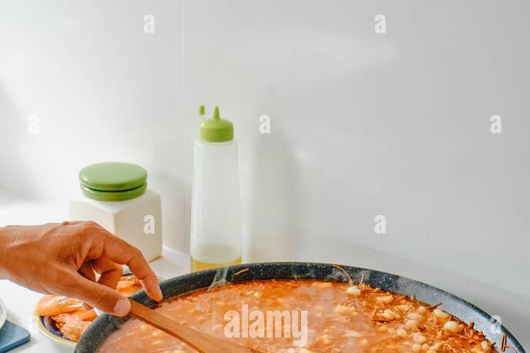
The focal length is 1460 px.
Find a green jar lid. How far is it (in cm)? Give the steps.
Location: (113, 180)
Edges: (80, 182), (146, 180)
Size in the image = sqrt((146 - 80)^2 + (182 - 180)^2) = 66 px
Actual size ≈ 8.3 cm
Depth = focal length * actual size / size in the image = 1460 * 8.3 / 66 = 183.6 cm
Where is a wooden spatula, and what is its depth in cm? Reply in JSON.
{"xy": [207, 344], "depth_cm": 151.8}
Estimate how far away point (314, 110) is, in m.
1.704
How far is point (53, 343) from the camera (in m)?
1.746
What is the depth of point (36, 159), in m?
2.080
